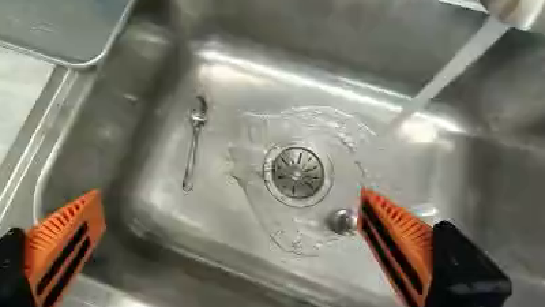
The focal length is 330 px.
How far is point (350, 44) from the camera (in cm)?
48.2
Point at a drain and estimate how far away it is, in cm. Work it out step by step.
Pixel: (294, 176)
Opposite edges: (265, 176), (327, 176)
Apparent size = 327 - 265 = 62 px
Actual size ≈ 10.3 cm
Distance = focal length * actual size / apparent size = 330 * 10.3 / 62 = 54.8 cm
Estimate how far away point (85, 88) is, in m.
0.359
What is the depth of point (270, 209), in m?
0.528
